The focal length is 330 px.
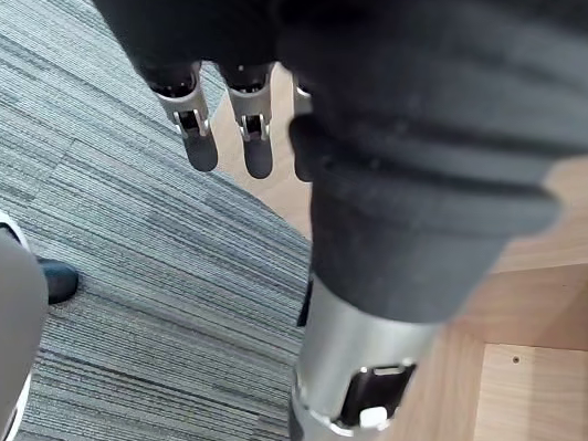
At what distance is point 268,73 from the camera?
0.412 ft

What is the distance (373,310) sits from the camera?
53 millimetres

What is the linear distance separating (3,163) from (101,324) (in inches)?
10.90

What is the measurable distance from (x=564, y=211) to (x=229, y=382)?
21.02 inches

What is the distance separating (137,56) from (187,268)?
543 mm

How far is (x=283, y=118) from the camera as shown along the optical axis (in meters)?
0.41

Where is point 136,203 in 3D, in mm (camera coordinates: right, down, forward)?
(-266, -28, 573)

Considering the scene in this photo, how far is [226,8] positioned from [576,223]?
0.39 metres

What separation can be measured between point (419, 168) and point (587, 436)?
0.77 m

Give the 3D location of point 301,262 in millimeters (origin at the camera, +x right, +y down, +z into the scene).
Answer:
(16, 87, 690)

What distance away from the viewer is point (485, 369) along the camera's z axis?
72.7 cm

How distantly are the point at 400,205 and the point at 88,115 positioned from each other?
2.158 feet

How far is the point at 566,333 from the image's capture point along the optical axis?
0.54 meters

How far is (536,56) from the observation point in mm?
36

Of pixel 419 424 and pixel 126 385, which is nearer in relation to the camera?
pixel 126 385

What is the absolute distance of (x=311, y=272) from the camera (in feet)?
0.20

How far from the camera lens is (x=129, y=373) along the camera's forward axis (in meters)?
0.51

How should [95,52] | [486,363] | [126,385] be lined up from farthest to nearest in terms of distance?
[486,363]
[95,52]
[126,385]

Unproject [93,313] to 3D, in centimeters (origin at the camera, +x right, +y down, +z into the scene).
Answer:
(-30.3, 14.1, 50.7)

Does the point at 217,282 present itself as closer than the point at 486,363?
Yes

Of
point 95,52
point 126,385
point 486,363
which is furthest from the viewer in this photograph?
point 486,363

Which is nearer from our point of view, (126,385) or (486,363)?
(126,385)

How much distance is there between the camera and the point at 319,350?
64 millimetres
